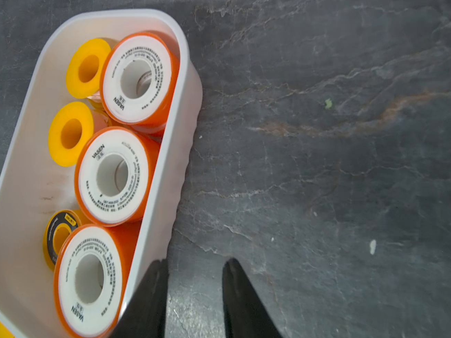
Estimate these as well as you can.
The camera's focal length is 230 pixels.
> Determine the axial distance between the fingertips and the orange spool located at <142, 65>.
It's 5 in.
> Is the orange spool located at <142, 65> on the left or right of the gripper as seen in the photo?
My answer: left.
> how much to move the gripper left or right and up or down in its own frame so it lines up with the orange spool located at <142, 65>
Go 2 in to the left and 2 in up.
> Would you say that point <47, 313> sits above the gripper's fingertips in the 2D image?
No.
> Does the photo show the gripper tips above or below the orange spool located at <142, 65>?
The gripper tips appear below the orange spool located at <142, 65> in the photo.
